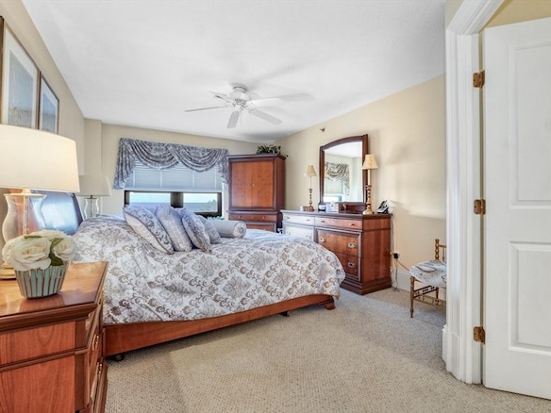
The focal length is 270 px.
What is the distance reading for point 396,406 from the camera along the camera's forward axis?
1390 millimetres

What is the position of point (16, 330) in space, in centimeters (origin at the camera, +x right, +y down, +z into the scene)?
(-73, 35, 79)

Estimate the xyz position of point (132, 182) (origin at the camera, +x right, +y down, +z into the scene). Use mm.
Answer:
(-2550, -432, 4910)

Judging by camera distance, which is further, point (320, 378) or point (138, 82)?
point (138, 82)

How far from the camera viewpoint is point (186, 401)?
1476 millimetres

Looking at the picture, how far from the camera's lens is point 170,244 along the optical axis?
2060mm

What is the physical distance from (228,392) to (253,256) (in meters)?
0.97

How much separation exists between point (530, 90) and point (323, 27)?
4.76 feet

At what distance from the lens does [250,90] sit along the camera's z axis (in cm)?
329

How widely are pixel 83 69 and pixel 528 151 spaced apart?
378 cm

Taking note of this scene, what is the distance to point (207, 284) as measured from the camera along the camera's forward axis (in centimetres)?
204

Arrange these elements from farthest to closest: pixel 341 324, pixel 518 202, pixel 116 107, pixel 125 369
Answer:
pixel 116 107 → pixel 341 324 → pixel 125 369 → pixel 518 202

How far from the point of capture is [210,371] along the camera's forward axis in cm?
172

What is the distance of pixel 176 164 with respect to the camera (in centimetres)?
516

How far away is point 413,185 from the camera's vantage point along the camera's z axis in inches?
124

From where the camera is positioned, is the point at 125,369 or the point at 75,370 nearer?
the point at 75,370

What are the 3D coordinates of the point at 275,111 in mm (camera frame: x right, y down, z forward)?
(14, -1442, 4084)

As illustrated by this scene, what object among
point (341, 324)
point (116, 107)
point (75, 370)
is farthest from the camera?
point (116, 107)

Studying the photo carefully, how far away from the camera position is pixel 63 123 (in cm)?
302

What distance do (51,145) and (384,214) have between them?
3.23 meters

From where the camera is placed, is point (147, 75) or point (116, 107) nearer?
point (147, 75)

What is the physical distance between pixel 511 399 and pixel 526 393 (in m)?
0.11

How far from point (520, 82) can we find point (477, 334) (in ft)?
4.86
